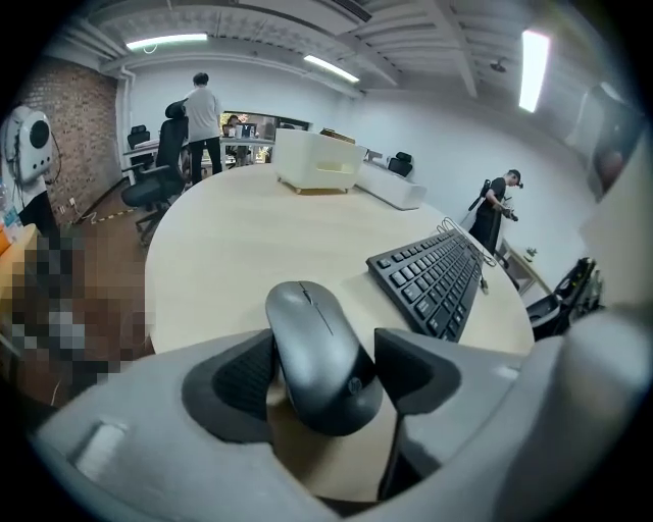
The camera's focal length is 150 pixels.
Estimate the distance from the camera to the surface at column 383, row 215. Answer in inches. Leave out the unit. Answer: 14.1
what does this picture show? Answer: it's a wide-angle view of a gripper around a computer mouse at a light-coloured table, with a keyboard nearby and people in the room behind.
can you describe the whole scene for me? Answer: a gripper is reaching over a pale, rounded table, with a dark computer mouse between its jaws and a black keyboard just beyond. there's a white container farther back on the table. behind it is an office-like room with white walls, a brick wall on the left, office chairs and a few people.
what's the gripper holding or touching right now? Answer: a dark computer mouse
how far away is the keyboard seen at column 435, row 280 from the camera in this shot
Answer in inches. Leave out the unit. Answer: 6.5
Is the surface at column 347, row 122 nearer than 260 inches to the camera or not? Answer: yes
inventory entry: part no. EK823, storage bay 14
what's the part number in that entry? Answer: the part number is EK823.
